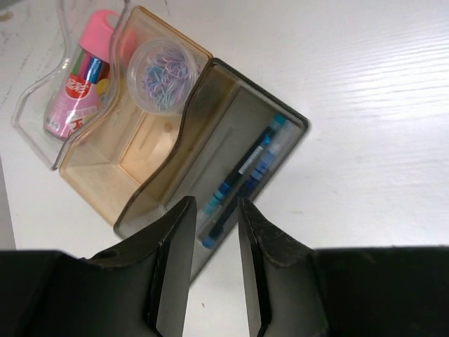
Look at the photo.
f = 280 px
- What's the camera's distance to the pink-topped bottle @ (x=77, y=90)?
- 25.8 cm.
- Does the pink-topped bottle @ (x=77, y=90) sit on the left-hand side of the gripper in this picture? Answer yes or no.
- Yes.
- The bluish pen @ (x=260, y=168) — how far ahead of the fingertips along the approach axis?
- 7.1 cm.
- Is the gripper more to the left than the bluish pen @ (x=260, y=168) is? Answer yes or no.
- Yes.
